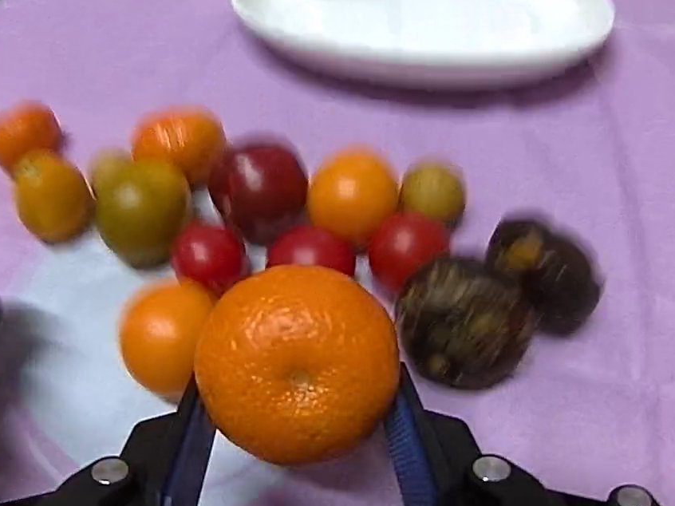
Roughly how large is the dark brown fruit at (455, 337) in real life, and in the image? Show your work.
True size ≈ 3.7 cm
Opposite edges: (434, 380), (490, 268)
Apparent size = sqrt((490 - 434)^2 + (380 - 268)^2) = 125 px
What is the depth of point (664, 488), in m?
0.109
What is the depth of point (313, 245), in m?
0.162
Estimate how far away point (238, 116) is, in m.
0.249
